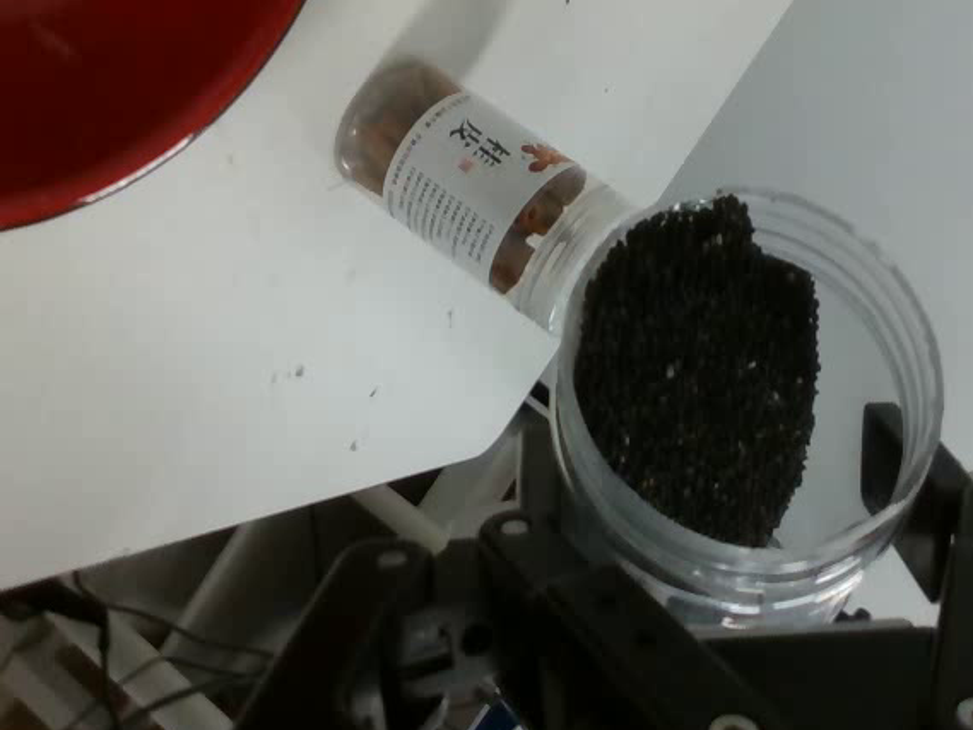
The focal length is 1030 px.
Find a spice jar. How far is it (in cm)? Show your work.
Pixel: (500, 200)
Endpoints: (434, 243), (519, 126)
Span in pixels = sqrt((519 - 434)^2 + (243 - 126)^2) = 145 px
Actual span: about 5.9 cm
Distance = focal length * actual span / span in pixels = 1030 * 5.9 / 145 = 41.9 cm
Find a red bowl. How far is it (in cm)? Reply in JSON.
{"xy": [134, 33], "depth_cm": 25.8}
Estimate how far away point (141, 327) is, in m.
0.398
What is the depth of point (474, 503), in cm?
135.5
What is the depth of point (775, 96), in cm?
100.0
